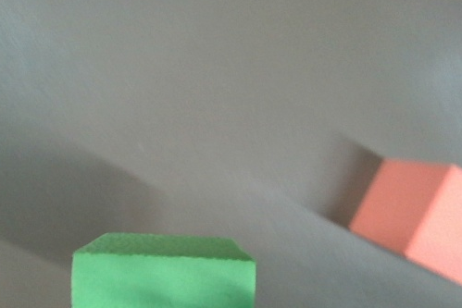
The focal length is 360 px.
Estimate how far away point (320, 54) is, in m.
0.251
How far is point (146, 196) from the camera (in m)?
0.252
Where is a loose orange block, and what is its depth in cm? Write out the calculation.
Position in the image: (421, 223)
Endpoints: (413, 260), (459, 166)
Apparent span = √((459 − 413)² + (260 − 166)²) = 105 px
Physical span ≈ 5.9 cm
Distance = focal length × physical span / apparent span = 360 × 5.9 / 105 = 20.2 cm
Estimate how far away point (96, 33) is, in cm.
23.6
